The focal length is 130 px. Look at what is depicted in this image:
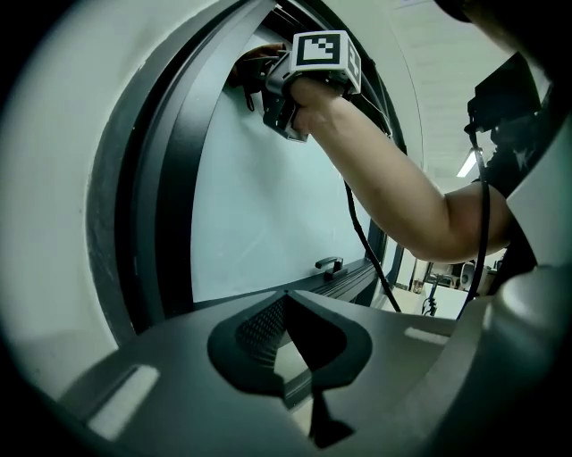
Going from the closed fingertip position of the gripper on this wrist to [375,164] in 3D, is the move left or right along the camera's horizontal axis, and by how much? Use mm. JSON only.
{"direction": "right", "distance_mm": 99}

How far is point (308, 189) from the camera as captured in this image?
338mm

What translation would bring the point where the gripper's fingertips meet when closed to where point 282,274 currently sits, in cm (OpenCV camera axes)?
(-1.7, 6.2, 20.4)

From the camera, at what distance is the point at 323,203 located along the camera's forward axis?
385 mm

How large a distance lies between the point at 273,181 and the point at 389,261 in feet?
6.006

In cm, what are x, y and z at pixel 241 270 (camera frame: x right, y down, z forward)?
(-8.6, 8.3, 24.5)

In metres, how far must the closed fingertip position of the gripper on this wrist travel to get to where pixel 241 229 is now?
0.163

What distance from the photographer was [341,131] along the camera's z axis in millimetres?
137

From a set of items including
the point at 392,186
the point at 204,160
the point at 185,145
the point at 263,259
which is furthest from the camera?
the point at 263,259

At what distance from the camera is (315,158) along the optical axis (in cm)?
34.5

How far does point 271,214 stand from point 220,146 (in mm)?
158

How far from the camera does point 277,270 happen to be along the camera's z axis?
30.1 cm

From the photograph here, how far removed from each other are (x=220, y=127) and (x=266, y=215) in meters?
0.185

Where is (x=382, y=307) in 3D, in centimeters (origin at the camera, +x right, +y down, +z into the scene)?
(143.5, 121.8, 160.0)

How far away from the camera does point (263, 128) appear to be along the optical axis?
238 mm

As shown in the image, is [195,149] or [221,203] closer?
[195,149]

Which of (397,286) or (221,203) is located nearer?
(221,203)

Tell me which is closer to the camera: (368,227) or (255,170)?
(255,170)

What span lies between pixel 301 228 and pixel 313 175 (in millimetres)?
145

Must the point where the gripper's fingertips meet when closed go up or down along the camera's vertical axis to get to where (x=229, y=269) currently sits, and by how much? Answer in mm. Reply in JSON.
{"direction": "down", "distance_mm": 24}

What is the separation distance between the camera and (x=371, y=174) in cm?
14.3

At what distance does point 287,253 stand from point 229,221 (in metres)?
0.155

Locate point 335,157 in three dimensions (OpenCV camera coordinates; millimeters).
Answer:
(65, -92, 161)

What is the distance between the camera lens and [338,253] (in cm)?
47.6

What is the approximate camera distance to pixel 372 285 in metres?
0.684

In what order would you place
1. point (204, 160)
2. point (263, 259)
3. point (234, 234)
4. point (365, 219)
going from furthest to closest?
point (365, 219) → point (263, 259) → point (234, 234) → point (204, 160)

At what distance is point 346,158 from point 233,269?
0.831 feet
